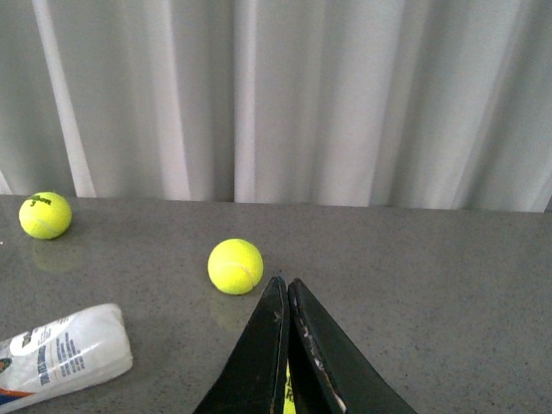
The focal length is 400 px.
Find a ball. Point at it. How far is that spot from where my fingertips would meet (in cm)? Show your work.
Where the fingertips would meet: pixel (275, 288), depth ≈ 10.0 cm
Ball: pixel (236, 265), depth ≈ 45.9 cm
Forward = object depth - fingertip depth = 45.9 - 10.0 = 35.9 cm
Right of the fingertips ≈ -1.7 cm
Down from the fingertips ≈ 5.3 cm
Total distance = √(forward² + right² + down²) = √(35.9² + (-1.7)² + 5.3²) = 36.3 cm
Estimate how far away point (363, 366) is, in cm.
6.9
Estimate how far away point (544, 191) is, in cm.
65.3
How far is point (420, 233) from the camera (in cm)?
61.6
